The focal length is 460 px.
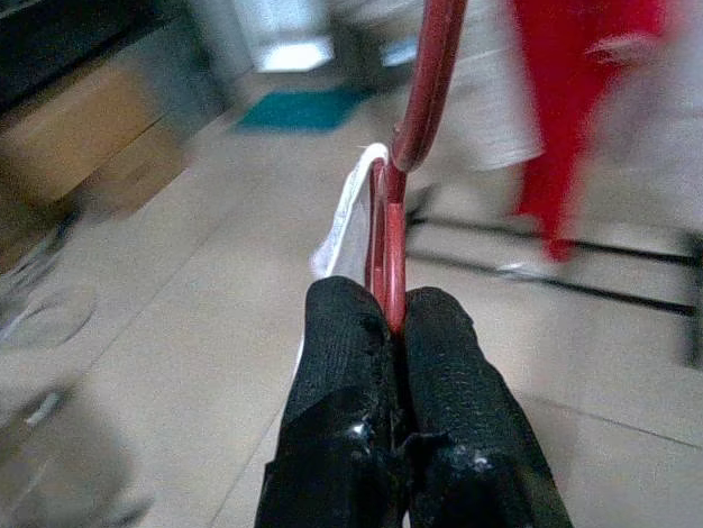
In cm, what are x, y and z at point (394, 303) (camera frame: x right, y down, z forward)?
(0.8, 0.8, 8.6)

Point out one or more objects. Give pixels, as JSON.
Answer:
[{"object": "red hanger", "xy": [402, 164]}]

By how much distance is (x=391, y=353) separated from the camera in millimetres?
73

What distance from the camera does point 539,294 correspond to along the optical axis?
3.215 feet

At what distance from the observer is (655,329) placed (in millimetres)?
878

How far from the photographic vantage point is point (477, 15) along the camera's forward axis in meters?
0.632

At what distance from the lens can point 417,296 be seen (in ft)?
0.285

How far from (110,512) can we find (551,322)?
0.970 m

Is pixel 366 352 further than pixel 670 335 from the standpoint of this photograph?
No

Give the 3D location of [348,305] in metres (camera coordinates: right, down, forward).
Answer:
(0.000, 0.007, 0.081)

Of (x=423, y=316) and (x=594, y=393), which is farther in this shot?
(x=594, y=393)

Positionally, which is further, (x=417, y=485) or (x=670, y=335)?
(x=670, y=335)

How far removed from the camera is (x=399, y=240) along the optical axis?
0.099 metres

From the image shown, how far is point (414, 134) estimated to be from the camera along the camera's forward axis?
76 mm

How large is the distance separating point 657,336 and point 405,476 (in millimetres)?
1009

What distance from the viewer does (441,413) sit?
0.199 ft

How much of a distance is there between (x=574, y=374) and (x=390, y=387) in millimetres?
918
